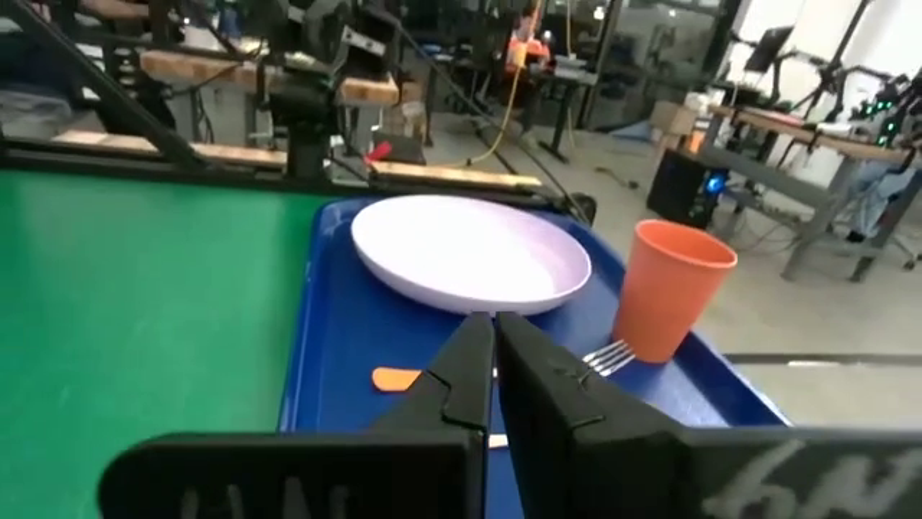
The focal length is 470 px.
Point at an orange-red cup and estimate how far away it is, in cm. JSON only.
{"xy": [680, 261], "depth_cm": 35.8}
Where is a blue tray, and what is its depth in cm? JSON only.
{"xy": [366, 330], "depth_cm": 37.9}
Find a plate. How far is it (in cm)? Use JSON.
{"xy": [468, 254], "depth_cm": 53.1}
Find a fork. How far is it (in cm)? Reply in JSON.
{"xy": [392, 379], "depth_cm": 33.2}
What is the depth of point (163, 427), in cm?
27.0
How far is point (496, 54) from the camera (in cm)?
343.9
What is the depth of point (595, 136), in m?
4.90
